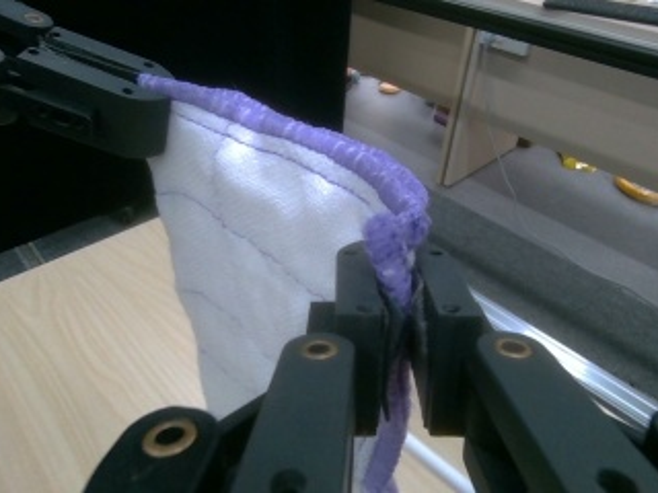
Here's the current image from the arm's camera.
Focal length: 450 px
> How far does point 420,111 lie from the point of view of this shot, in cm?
Looks like 239.3 centimeters.
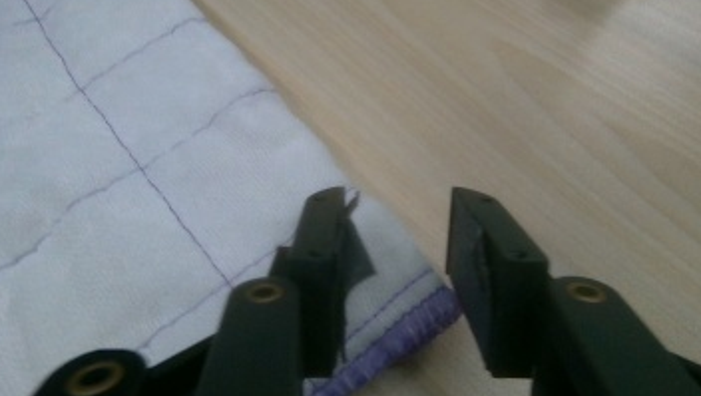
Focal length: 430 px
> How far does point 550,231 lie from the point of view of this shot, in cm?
Looks like 12.7 centimeters.
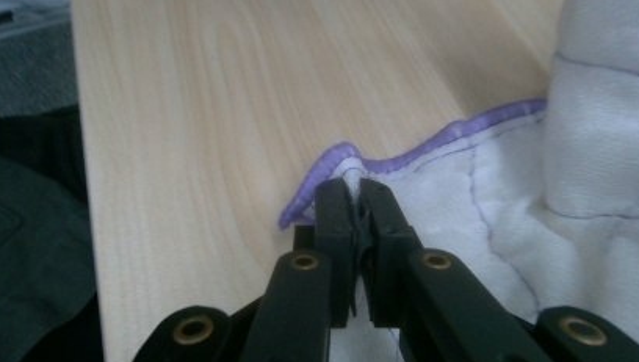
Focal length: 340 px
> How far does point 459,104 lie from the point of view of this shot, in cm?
Looks like 14.4 centimeters.
